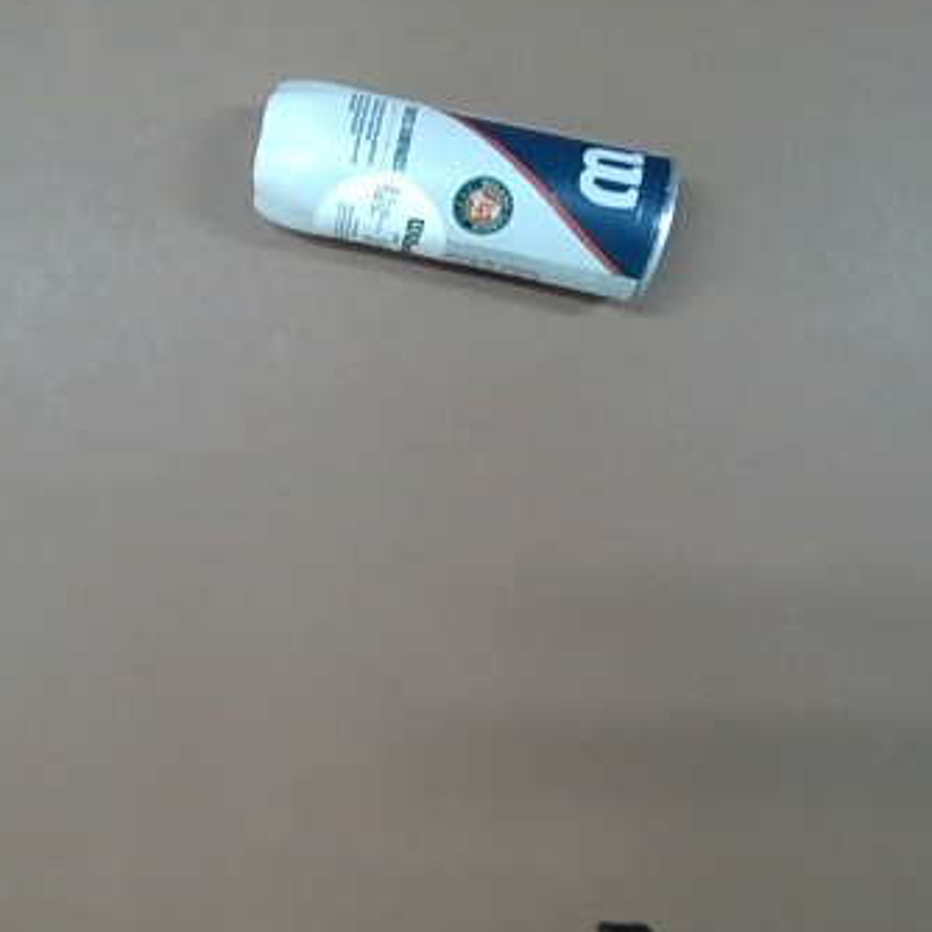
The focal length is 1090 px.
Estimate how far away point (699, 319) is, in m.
0.616
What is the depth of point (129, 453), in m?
0.634
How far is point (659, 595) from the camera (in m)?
0.639
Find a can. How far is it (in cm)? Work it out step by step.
Pixel: (355, 166)
Edges: (257, 144), (668, 234)
Size in pixels = sqrt((668 - 257)^2 + (234 - 144)^2) = 421 px
Real size ≈ 21.1 cm
Depth = focal length * real size / size in pixels = 1090 * 21.1 / 421 = 54.6 cm
